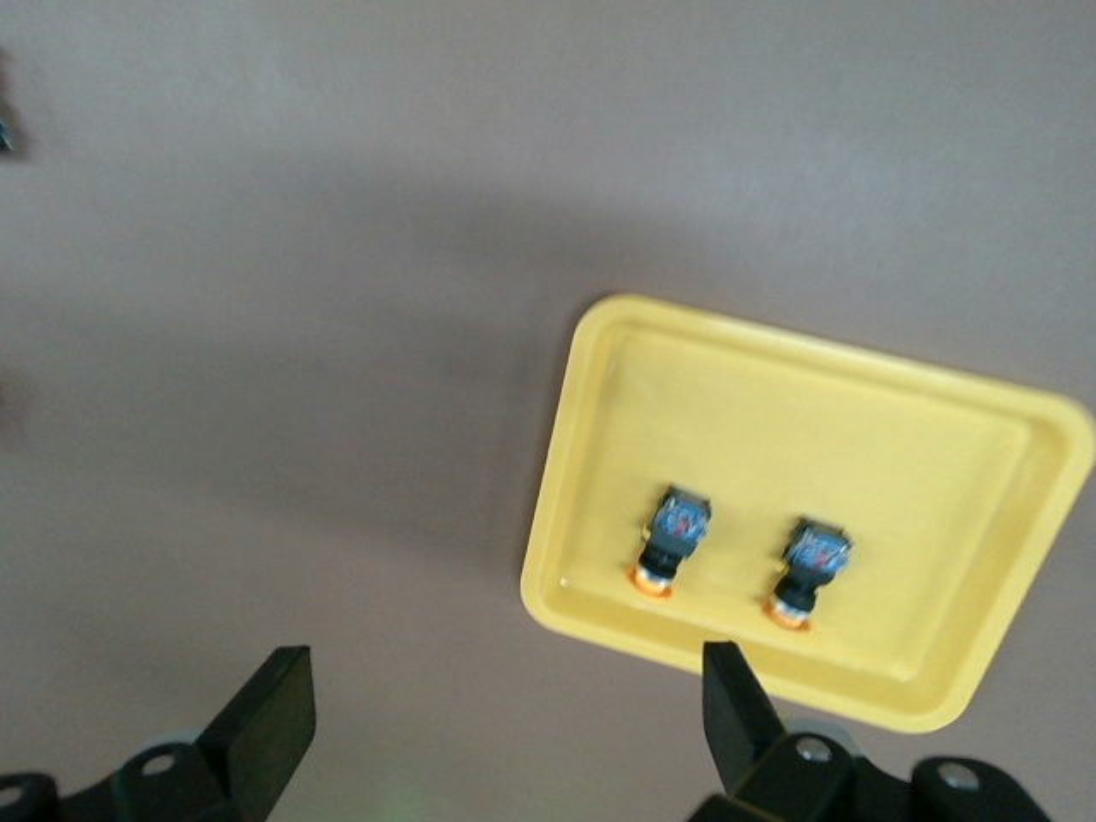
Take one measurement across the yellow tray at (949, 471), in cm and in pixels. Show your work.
Actual span ~ 33.3 cm
Opposite edges: (546, 461), (1033, 575)
Apparent span = sqrt((1033 - 546)**2 + (575 - 461)**2) = 500 px
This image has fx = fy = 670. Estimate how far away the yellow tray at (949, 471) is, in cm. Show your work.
Depth = focal length * actual span / apparent span = 670 * 33.3 / 500 = 44.6 cm
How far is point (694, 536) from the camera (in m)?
0.466
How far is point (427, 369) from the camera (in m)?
0.499
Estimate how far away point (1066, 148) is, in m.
0.381
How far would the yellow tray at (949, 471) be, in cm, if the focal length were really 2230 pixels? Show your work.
Depth = focal length * actual span / apparent span = 2230 * 33.3 / 500 = 148.5 cm
